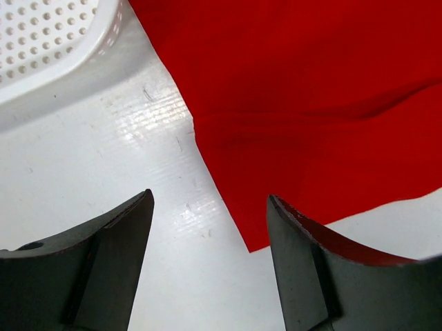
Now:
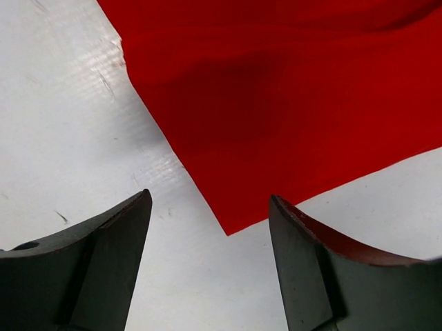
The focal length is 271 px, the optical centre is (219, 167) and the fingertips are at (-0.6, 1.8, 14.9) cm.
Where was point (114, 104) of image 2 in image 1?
[182, 155]
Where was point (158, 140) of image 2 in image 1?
[207, 179]
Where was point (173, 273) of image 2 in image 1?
[206, 284]
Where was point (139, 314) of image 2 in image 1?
[175, 319]
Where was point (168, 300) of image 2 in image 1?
[200, 308]
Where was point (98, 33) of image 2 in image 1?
[179, 113]
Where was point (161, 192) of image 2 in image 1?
[206, 217]
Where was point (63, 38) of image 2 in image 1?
[158, 116]
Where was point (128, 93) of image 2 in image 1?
[192, 149]
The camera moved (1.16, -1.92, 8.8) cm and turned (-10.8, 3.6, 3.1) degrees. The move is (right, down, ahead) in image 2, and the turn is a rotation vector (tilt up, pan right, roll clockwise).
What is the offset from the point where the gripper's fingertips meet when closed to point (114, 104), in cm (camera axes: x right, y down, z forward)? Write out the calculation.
In image 1: (182, 155)
Lens distortion: small
With the camera's turn undone = (182, 155) rotated by (10.8, -3.6, -3.1) degrees = (161, 105)
Parallax in x = 161 - 114 = 47 px
Pixels from centre = 161 - 219 = -58 px
Depth = (focal length * move right - pixels from centre * move ahead) / parallax = (271 * 1.16 - (-58) * 8.8) / 47 = (314.36 - (-510.4)) / 47 = 824.76 / 47 = 17.5 cm
Right of the camera = (x - centre x) * depth / focal length = (114 - 219) * 17.5 / 271 = -6.8 cm
Down from the camera = (y - centre y) * depth / focal length = (104 - 167) * 17.5 / 271 = -4.1 cm
Offset = (right, down, depth) - fingertips = (-6.8, -4.1, 17.5) - (-0.6, 1.8, 14.9) = (-6.2, -5.9, 2.6) cm
Is that point where the fingertips would close? no
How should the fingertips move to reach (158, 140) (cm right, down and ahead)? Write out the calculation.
In image 1: (207, 179)
Lens distortion: small
With the camera's turn undone = (207, 179) rotated by (10.8, -3.6, -3.1) degrees = (189, 129)
Parallax in x = 189 - 158 = 31 px
Pixels from centre = 189 - 219 = -30 px
Depth = (focal length * move right - pixels from centre * move ahead) / parallax = (271 * 1.16 - (-30) * 8.8) / 31 = (314.36 - (-264)) / 31 = 578.36 / 31 = 18.7 cm
Right of the camera = (x - centre x) * depth / focal length = (158 - 219) * 18.7 / 271 = -4.2 cm
Down from the camera = (y - centre y) * depth / focal length = (140 - 167) * 18.7 / 271 = -1.9 cm
Offset = (right, down, depth) - fingertips = (-4.2, -1.9, 18.7) - (-0.6, 1.8, 14.9) = (-3.6, -3.7, 3.8) cm
Is that point where the fingertips would close? no
